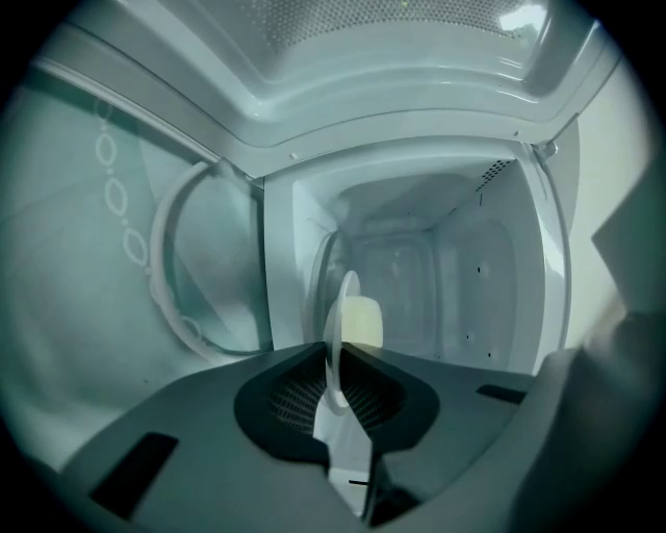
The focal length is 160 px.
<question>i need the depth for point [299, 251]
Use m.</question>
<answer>That's 0.124 m.</answer>
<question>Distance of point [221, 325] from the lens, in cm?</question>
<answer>9.6 cm.</answer>
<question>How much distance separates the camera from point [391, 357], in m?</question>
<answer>Approximately 0.072 m.</answer>
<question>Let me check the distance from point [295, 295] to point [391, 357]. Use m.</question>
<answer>Roughly 0.080 m.</answer>
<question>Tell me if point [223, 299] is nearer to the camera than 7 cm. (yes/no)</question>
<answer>No</answer>
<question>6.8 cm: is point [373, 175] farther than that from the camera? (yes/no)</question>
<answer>Yes</answer>
